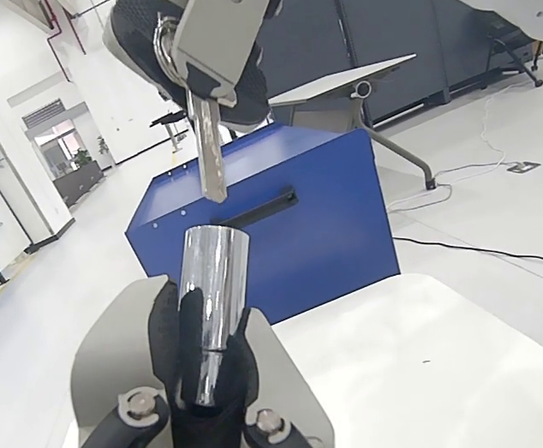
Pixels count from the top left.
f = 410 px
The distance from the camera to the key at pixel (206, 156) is 0.13 m.
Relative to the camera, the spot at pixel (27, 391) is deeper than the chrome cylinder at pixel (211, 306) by 1.85 m.
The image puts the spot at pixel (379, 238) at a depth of 0.72 m.
